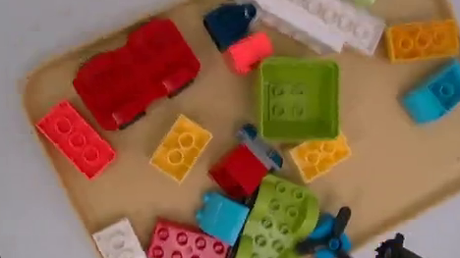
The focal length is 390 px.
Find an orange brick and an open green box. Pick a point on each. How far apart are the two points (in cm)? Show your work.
Orange brick: at (423, 40), depth ≈ 33.4 cm
Open green box: at (297, 100), depth ≈ 32.1 cm
Offset across the image ≈ 12.7 cm
Depth offset = 33.4 - 32.1 = 1.3 cm
Straight-line distance = √(offset across the image² + depth offset²) = √(12.7² + 1.3²) = 12.8 cm
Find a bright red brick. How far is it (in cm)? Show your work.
Pixel: (76, 139)
Edges: (49, 112), (105, 168)
Apparent size = √((105 - 49)² + (168 - 112)²) = 79 px
Physical size ≈ 6.4 cm
Depth = focal length × physical size / apparent size = 390 × 6.4 / 79 = 31.6 cm
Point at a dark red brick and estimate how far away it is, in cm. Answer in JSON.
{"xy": [187, 245], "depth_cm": 31.7}
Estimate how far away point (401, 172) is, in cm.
35.8
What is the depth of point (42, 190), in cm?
32.7
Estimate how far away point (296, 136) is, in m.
0.303
